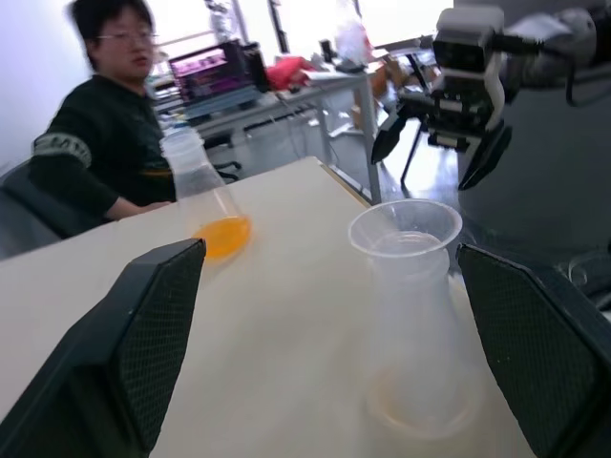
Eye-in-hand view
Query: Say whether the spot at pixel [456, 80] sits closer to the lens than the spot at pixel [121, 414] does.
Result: No
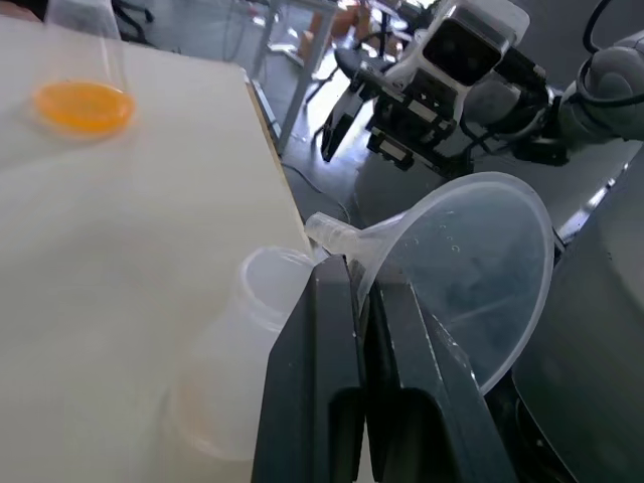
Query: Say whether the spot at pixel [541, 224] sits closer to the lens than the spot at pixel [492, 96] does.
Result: Yes
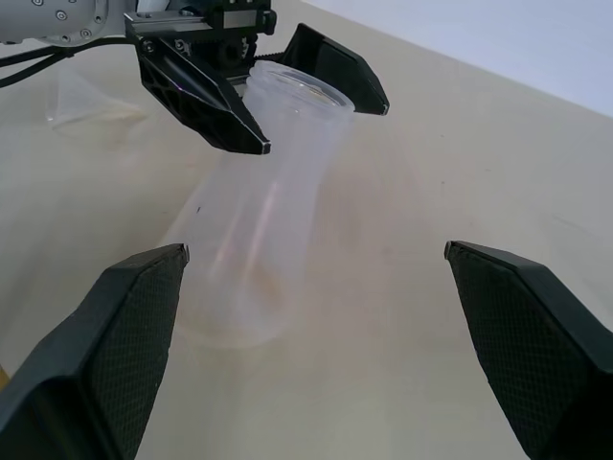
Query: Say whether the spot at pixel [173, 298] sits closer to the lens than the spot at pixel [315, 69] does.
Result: Yes
